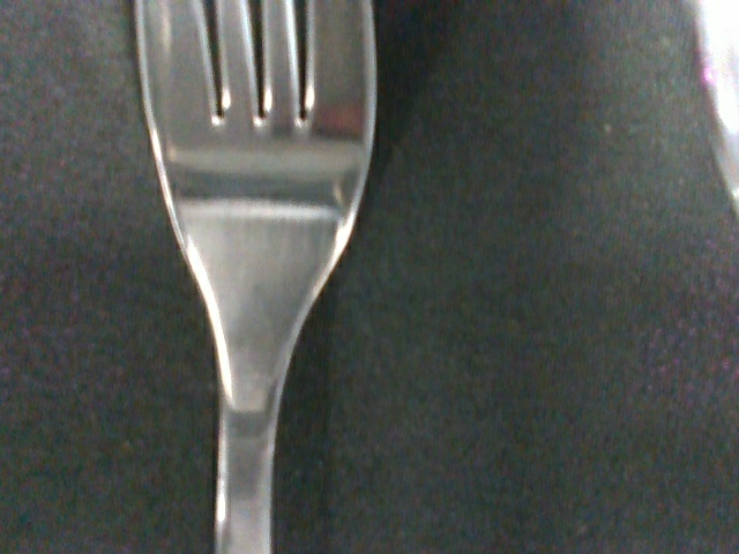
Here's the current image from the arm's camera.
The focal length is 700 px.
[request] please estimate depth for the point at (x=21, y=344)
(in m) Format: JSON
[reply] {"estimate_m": 0.091}
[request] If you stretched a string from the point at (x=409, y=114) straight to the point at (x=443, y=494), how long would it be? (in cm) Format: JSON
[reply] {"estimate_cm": 4.9}
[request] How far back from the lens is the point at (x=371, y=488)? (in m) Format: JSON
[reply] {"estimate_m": 0.090}
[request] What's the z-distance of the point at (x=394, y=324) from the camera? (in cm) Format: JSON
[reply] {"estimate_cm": 9.0}
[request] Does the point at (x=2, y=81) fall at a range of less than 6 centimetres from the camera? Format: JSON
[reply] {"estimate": false}
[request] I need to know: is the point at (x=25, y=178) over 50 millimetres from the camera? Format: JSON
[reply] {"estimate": true}
